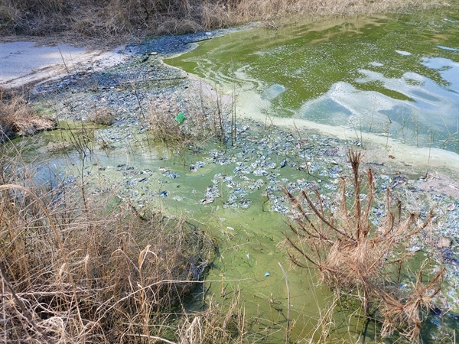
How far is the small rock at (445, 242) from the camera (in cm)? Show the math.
Endpoints: (437, 242), (451, 242)
Physical size ≈ 12.0 cm
Apparent size = 451 - 437 = 14 px
Focal length ≈ 380 px
Depth = focal length * physical size / apparent size = 380 * 12.0 / 14 = 325.7 cm
